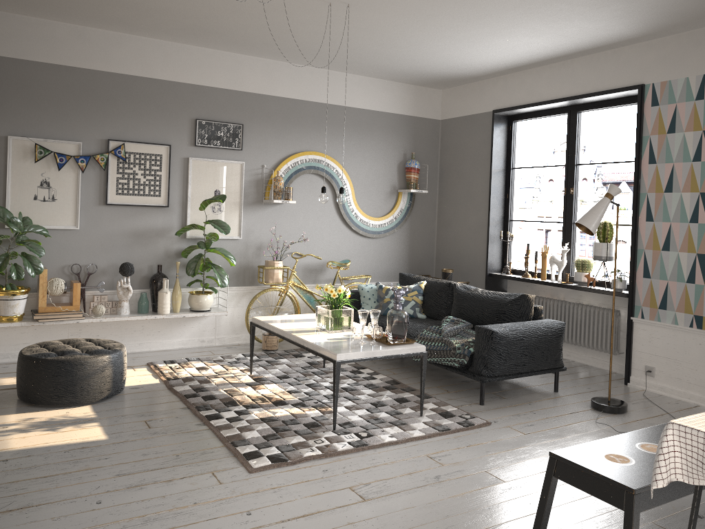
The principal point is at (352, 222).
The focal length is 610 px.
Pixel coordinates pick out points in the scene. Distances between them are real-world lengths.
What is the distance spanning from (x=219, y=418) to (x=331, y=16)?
3193mm

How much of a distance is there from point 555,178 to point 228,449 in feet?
145

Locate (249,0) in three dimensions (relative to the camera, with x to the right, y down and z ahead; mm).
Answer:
(-786, -1699, 4653)

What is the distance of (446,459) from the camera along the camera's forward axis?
353 centimetres

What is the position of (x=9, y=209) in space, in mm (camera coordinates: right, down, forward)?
(-2946, -113, 5239)

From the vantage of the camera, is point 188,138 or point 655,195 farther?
point 188,138

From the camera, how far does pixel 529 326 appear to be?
15.8 ft

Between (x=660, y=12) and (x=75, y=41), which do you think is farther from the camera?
(x=75, y=41)

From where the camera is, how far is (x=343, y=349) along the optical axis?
3996 mm

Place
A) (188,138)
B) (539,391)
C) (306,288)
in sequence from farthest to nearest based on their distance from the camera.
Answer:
(306,288) > (188,138) > (539,391)

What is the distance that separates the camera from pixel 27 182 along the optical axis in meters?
5.30

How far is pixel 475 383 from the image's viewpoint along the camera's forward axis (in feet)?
17.0

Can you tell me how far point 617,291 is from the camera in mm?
5456

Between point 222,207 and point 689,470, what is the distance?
502cm

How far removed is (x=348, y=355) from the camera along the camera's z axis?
12.8 feet

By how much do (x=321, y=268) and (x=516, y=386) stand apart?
2.60 m

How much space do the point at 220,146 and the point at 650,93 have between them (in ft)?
13.2

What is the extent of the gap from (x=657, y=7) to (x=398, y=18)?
193cm

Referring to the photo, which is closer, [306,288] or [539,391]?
[539,391]

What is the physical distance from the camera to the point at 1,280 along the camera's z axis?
5.25 m

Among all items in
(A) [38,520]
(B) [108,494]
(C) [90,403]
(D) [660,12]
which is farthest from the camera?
(D) [660,12]

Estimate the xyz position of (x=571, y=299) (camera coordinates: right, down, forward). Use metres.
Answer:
(2.24, 0.79, 6.24)

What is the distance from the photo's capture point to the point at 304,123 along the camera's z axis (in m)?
6.69
